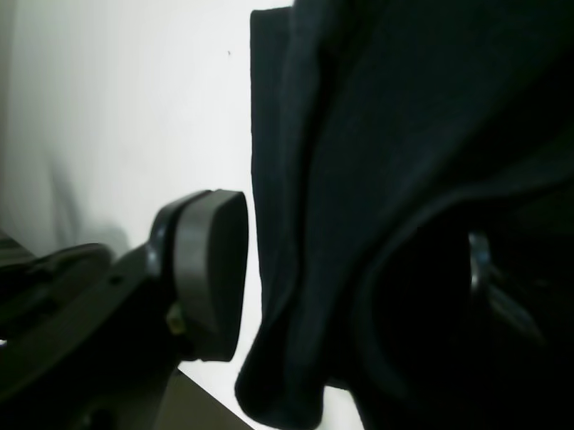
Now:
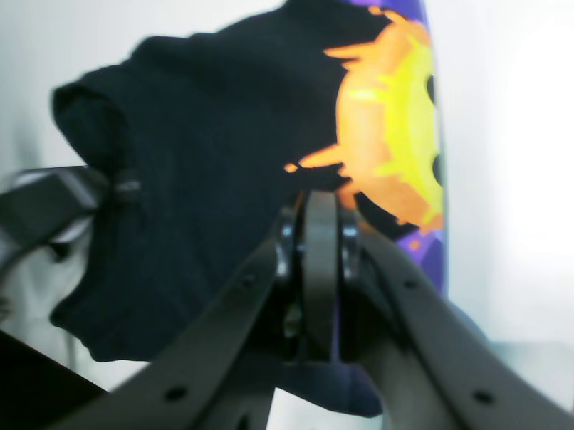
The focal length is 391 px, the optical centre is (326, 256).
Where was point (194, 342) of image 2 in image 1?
on the gripper
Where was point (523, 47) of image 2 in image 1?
out of view
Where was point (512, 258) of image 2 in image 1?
out of view
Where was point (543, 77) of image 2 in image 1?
out of view
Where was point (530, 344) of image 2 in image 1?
out of view
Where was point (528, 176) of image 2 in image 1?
out of view
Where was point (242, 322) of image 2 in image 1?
on the gripper
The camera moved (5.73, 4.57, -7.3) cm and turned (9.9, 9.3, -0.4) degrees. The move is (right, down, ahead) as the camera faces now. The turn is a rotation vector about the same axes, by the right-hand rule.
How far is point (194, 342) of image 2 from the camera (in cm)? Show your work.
Match in image 1: it moves with the camera, so can't triangulate
Estimated depth ≈ 6.9 cm
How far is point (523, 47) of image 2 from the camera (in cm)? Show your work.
Match in image 1: out of view, so can't triangulate
Estimated depth ≈ 15.9 cm
